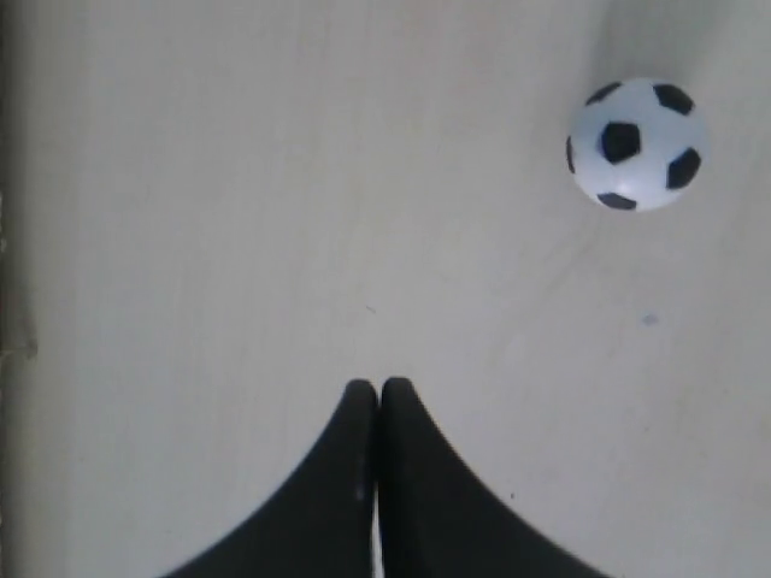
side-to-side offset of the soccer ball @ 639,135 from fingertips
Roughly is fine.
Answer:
Estimate: 6 centimeters right.
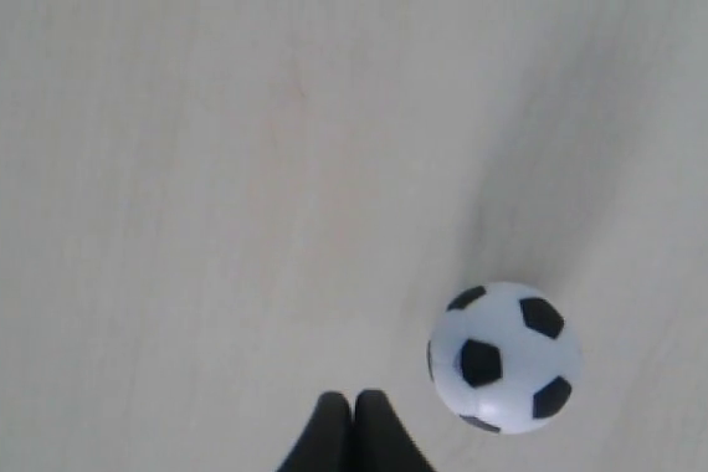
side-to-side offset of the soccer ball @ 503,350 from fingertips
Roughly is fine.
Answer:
Estimate: 3 centimeters right.
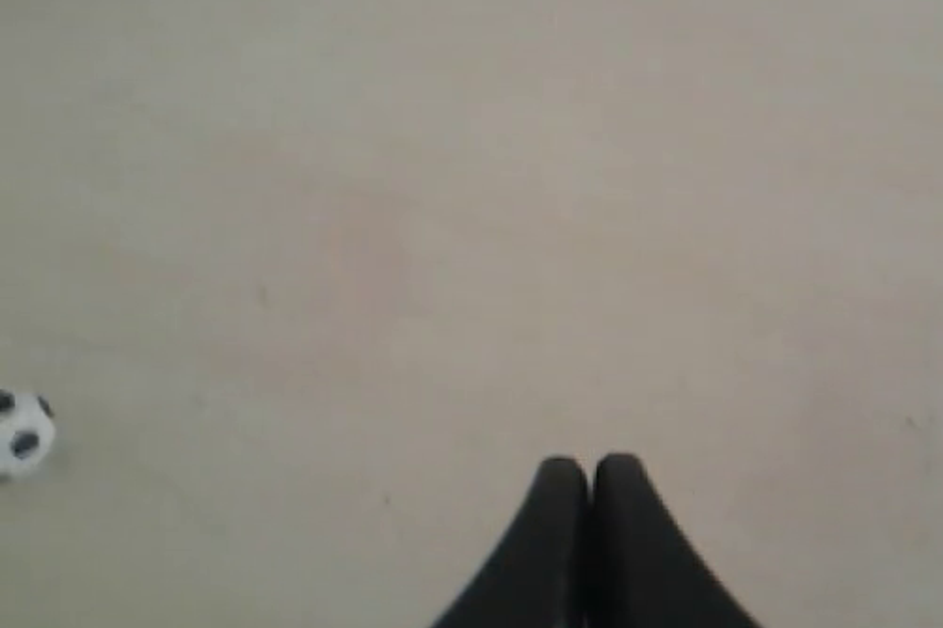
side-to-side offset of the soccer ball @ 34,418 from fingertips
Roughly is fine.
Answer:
Estimate: 21 centimeters left.
